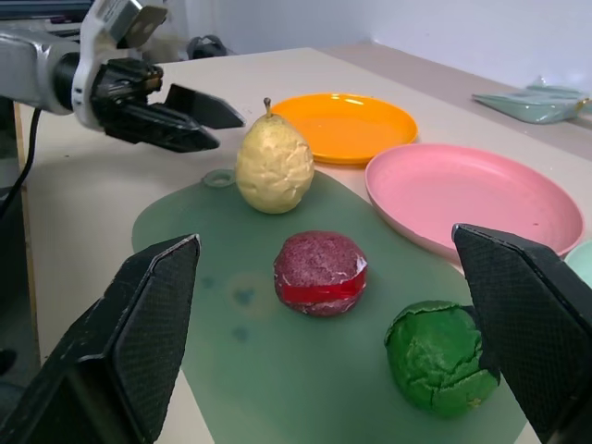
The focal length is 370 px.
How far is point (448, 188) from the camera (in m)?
0.38
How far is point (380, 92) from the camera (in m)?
0.63
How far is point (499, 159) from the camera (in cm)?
39.2
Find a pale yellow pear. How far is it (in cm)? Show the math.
Pixel: (274, 171)
Edge pixels: (254, 206), (294, 128)
Span in pixels = √((294 - 254)² + (206 - 128)²) = 88 px
True span ≈ 7.4 cm
Depth = focal length × true span / span in pixels = 370 × 7.4 / 88 = 31.1 cm
